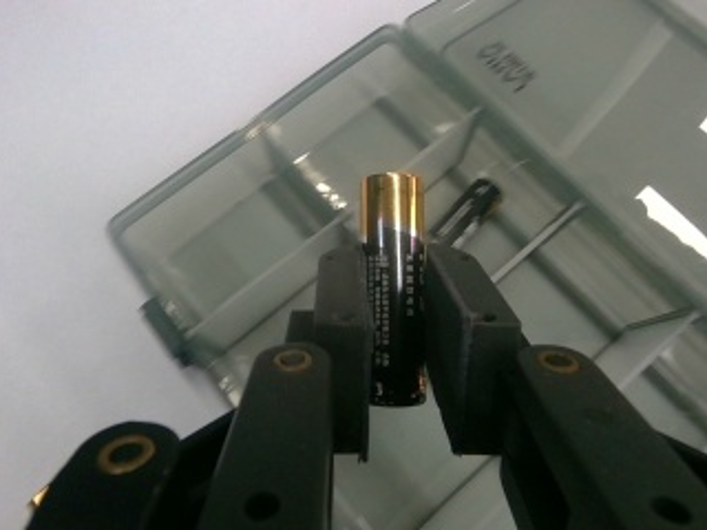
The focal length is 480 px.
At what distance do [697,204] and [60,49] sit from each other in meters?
0.297

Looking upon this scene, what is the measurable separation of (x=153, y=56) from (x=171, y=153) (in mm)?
54

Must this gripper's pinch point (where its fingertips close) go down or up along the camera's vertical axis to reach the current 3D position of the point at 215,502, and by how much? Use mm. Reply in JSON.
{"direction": "down", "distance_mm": 17}

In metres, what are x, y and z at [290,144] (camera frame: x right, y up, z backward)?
(-0.028, 0.054, -0.213)

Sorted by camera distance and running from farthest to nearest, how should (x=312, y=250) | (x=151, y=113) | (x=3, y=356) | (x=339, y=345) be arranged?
(x=151, y=113) → (x=3, y=356) → (x=312, y=250) → (x=339, y=345)

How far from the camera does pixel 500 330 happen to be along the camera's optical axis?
0.241 ft

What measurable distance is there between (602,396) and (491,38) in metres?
0.198

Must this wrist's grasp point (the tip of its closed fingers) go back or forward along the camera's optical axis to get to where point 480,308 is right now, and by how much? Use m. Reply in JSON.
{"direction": "back", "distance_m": 0.035}

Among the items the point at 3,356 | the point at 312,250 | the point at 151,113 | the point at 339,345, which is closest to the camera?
the point at 339,345

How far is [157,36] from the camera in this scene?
0.230 metres

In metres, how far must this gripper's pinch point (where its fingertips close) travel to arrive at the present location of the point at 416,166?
0.073

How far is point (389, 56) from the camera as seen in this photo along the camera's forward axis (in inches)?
7.76

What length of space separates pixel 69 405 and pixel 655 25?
0.304 metres

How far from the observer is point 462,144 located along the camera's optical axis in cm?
18.9

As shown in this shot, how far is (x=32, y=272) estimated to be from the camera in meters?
0.199

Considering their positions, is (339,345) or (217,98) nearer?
(339,345)

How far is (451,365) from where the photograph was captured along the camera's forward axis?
0.080m

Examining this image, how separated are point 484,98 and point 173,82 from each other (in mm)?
143

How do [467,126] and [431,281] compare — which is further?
[467,126]

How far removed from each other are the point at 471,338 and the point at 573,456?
0.078ft

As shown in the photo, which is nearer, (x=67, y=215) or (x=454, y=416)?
(x=454, y=416)

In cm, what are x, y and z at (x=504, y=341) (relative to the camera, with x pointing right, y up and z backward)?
(2.3, -1.2, -7.4)

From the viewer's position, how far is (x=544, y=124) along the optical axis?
20.9 centimetres

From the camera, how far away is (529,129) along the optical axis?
0.207 m

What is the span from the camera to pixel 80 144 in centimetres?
21.5

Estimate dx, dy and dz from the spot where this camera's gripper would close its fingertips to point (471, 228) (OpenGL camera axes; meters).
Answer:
(0.040, 0.021, -0.083)

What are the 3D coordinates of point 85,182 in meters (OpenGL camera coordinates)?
(-0.119, 0.037, -0.210)
